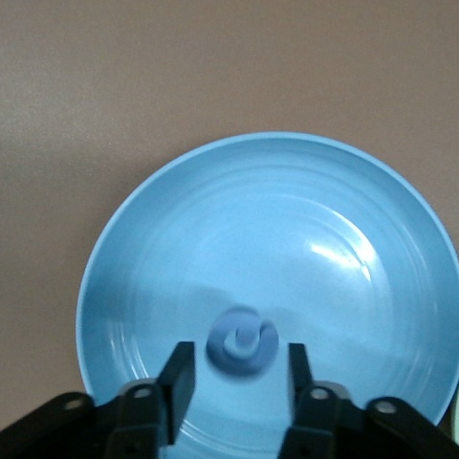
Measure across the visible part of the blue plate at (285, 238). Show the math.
Physical span: about 19.1 cm
Opposite edges: (76, 335), (455, 253)
Span in pixels = sqrt((455 - 76)^2 + (335 - 253)^2) = 388 px
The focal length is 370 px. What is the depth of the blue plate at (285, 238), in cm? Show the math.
Depth = focal length * physical span / span in pixels = 370 * 19.1 / 388 = 18.2 cm
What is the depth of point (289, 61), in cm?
20.1
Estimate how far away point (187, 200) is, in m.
0.190
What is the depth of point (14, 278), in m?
0.201
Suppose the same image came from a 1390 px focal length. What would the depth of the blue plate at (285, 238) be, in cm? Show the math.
Depth = focal length * physical span / span in pixels = 1390 * 19.1 / 388 = 68.4 cm
